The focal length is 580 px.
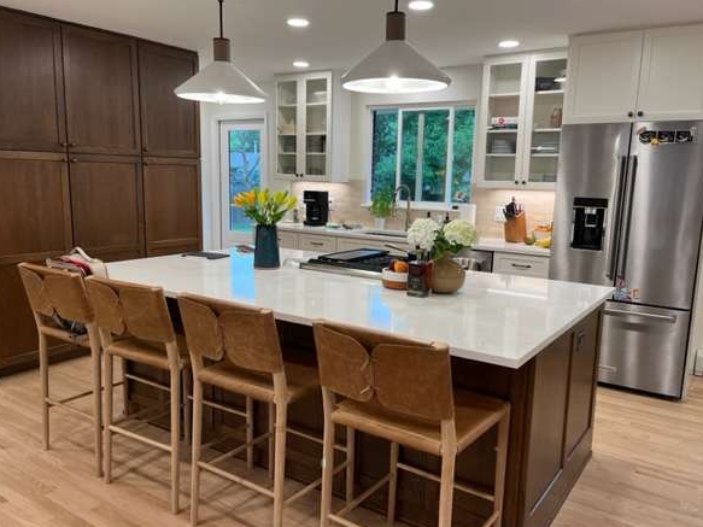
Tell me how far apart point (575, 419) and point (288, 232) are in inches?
148

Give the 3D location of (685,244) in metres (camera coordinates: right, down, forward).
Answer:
(2.15, -0.12, 3.71)

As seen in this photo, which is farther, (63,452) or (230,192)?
(230,192)

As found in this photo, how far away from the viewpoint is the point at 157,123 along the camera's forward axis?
4747mm

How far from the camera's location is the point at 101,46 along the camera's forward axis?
4326 mm

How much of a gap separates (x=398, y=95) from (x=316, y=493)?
13.4ft

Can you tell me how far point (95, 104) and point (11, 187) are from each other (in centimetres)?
88

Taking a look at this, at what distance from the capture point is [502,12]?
3600mm

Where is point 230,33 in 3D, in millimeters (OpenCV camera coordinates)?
(-889, -1700, 4312)

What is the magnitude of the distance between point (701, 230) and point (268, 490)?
10.1 feet

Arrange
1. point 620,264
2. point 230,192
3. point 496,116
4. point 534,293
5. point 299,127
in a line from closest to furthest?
1. point 534,293
2. point 620,264
3. point 496,116
4. point 299,127
5. point 230,192

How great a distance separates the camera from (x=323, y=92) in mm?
5846

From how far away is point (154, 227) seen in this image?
485 centimetres

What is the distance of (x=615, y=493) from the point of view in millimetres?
2705

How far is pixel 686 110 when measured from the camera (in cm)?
366

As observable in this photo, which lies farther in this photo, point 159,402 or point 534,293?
point 159,402

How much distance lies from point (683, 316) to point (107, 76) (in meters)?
4.41

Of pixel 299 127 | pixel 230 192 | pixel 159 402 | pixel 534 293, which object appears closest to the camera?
pixel 534 293

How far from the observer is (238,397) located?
290cm

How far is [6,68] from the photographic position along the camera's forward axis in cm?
383

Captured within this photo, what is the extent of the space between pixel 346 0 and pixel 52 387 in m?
3.11

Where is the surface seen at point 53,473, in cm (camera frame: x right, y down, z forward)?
(-143, 100, 279)

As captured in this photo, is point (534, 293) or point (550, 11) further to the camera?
point (550, 11)
